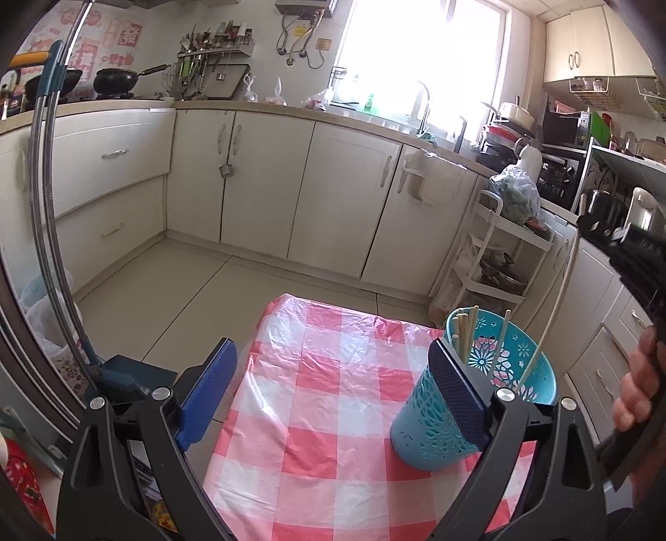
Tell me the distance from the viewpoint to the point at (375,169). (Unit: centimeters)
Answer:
99.8 cm
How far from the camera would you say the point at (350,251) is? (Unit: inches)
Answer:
46.9 in
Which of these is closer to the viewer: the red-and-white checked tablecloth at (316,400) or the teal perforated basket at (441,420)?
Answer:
the teal perforated basket
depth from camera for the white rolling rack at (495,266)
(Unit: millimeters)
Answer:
928 mm
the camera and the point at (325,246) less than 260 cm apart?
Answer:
yes
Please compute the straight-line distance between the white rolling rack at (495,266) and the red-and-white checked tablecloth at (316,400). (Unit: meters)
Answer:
0.982 m
